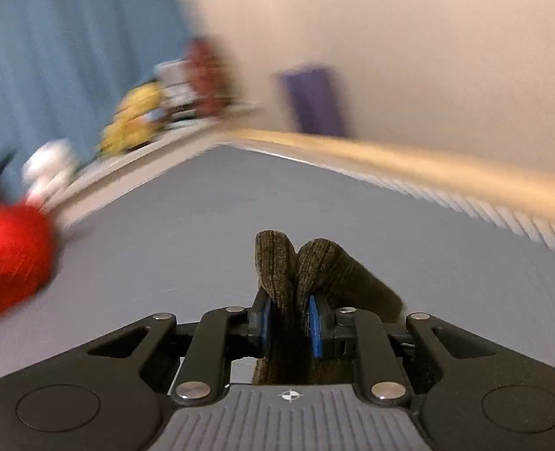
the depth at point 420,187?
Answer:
The scene depth at point 420,187 is 54.6 centimeters.
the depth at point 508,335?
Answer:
The scene depth at point 508,335 is 26.2 centimeters.
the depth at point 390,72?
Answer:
The scene depth at point 390,72 is 94.4 centimeters.
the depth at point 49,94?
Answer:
The scene depth at point 49,94 is 153.4 centimeters.
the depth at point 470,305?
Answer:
The scene depth at point 470,305 is 31.6 centimeters.
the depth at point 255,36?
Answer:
The scene depth at point 255,36 is 136.2 centimeters.
